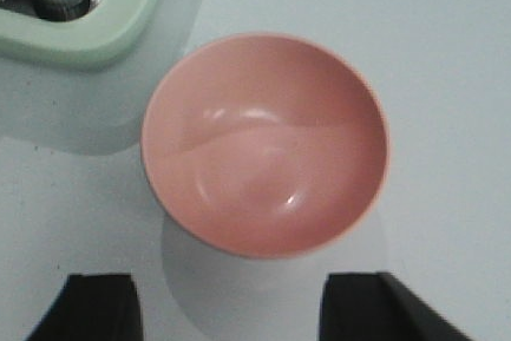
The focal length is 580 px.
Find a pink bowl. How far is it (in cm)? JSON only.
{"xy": [266, 138], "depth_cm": 36.3}
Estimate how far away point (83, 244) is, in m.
0.352
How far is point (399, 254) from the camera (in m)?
0.354
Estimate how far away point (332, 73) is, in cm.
33.8
